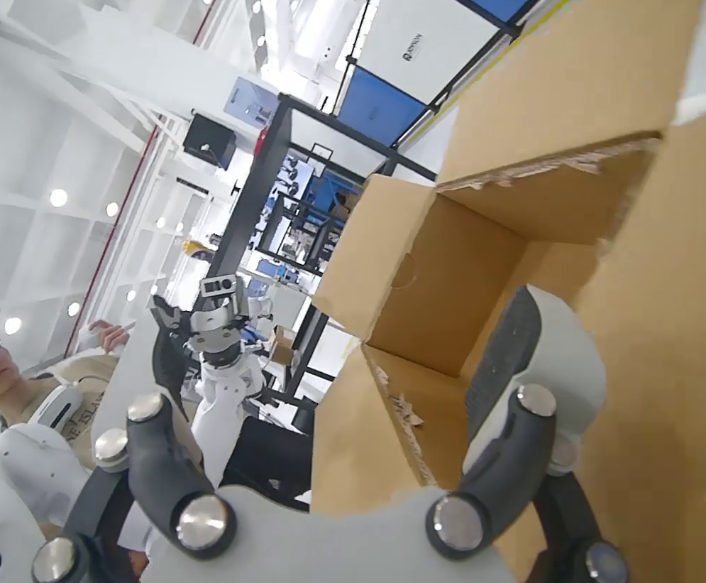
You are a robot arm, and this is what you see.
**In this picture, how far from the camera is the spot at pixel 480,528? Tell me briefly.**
The z-distance from the camera to the spot at pixel 480,528 is 0.059 metres.

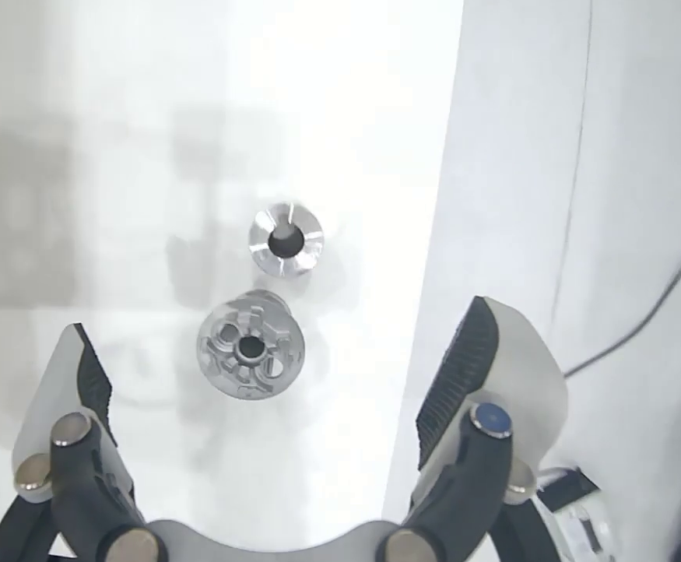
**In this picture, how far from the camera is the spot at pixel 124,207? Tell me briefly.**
The z-distance from the camera to the spot at pixel 124,207 is 0.231 metres.

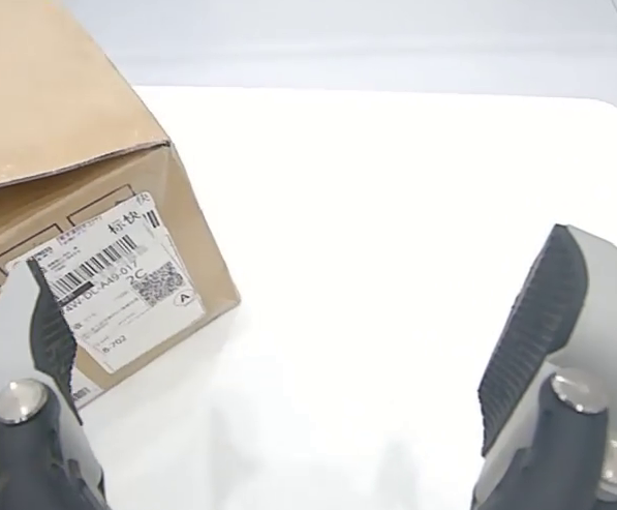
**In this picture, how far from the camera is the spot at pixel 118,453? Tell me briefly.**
The z-distance from the camera to the spot at pixel 118,453 is 0.332 metres.

